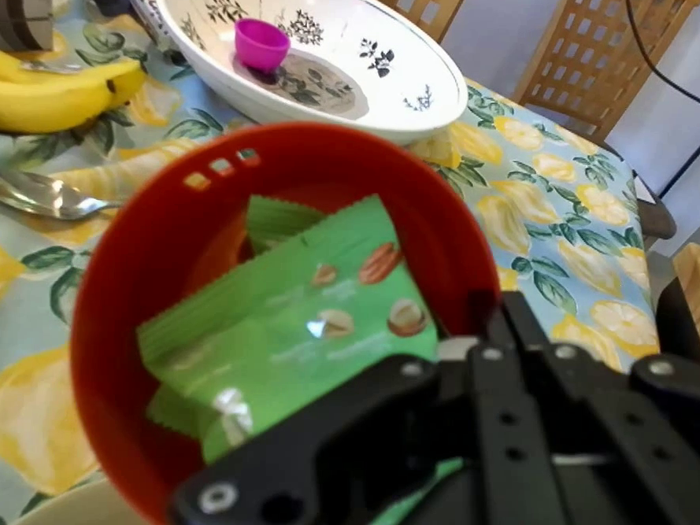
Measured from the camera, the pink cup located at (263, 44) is 59.8 centimeters away.
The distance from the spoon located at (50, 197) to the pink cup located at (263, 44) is 28.9 centimeters.
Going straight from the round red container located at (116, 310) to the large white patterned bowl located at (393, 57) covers 62.6 centimeters.
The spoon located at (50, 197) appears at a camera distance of 40.0 centimeters.
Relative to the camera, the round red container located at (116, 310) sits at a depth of 16.4 centimeters.
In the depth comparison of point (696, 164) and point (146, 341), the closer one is point (146, 341).
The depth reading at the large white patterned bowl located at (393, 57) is 71.7 centimeters.
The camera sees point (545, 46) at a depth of 152.3 centimeters.
